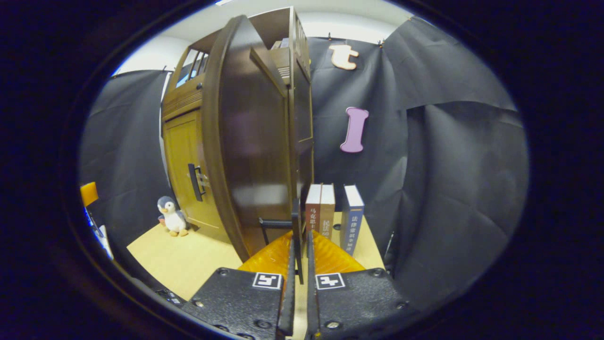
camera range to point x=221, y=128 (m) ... 0.09
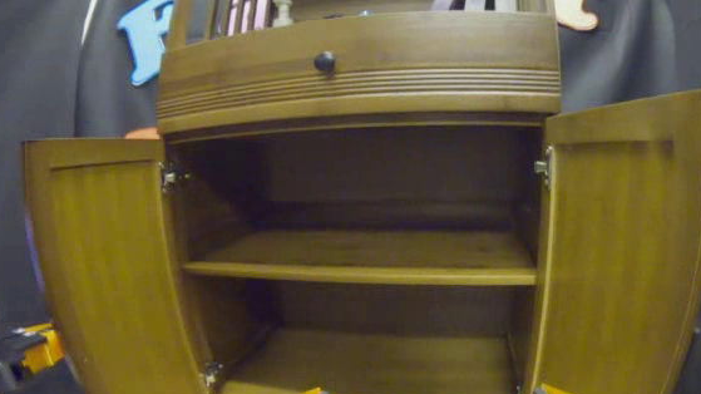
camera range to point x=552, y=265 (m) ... 0.44
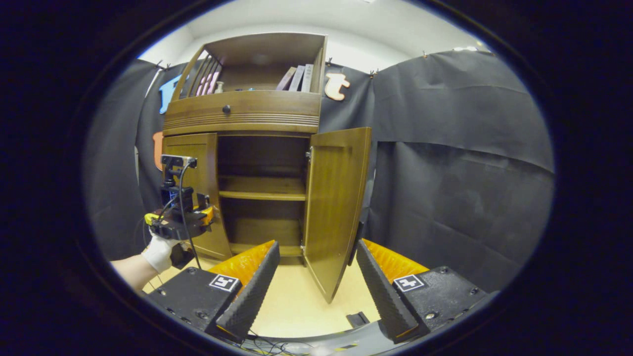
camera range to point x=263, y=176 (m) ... 0.77
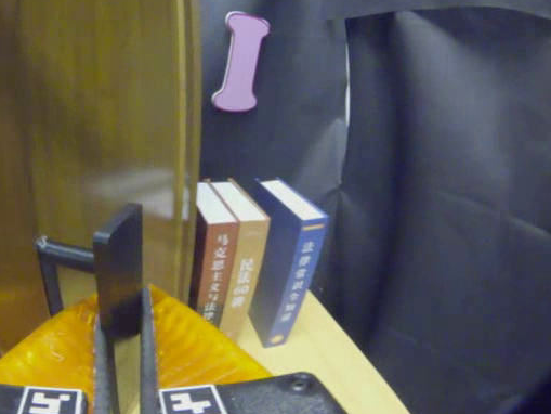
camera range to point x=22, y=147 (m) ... 0.10
